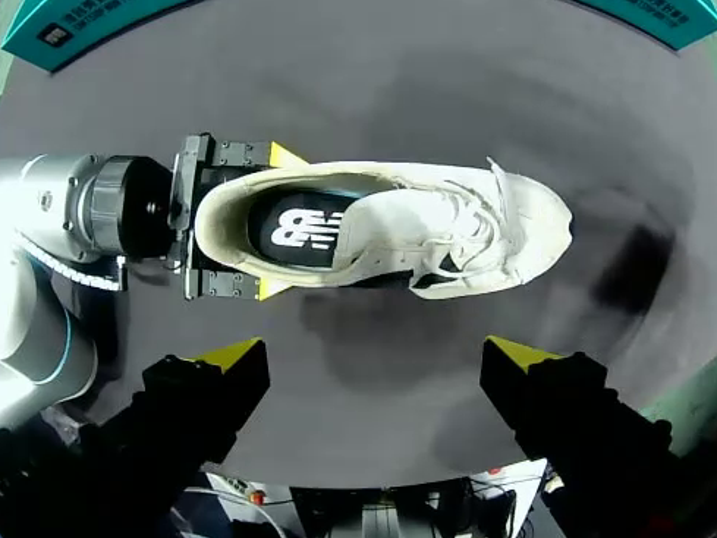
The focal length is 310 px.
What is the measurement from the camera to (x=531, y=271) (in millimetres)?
224

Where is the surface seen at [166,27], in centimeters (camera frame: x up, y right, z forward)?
(28.9, -25.0, 24.2)

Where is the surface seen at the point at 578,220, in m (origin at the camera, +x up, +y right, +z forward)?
(0.044, 0.230, 0.263)

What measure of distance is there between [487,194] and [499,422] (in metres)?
0.261

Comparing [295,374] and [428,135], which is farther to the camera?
[295,374]

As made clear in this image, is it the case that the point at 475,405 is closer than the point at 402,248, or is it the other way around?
the point at 402,248

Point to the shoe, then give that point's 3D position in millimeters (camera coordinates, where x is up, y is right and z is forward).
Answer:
(398, 232), at (20, 22, 169)

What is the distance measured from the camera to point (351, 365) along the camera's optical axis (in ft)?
0.947

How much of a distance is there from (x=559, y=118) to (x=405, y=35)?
18.4cm

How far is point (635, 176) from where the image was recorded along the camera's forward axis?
252 mm

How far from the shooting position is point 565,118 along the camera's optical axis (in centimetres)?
24.8

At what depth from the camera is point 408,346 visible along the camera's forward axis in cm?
28.5

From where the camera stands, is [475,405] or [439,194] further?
[475,405]

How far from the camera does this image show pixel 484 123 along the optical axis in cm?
25.4

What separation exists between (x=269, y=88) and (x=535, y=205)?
26.3 centimetres

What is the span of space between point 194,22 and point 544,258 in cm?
45.0

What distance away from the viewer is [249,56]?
0.249 meters

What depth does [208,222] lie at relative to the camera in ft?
0.512
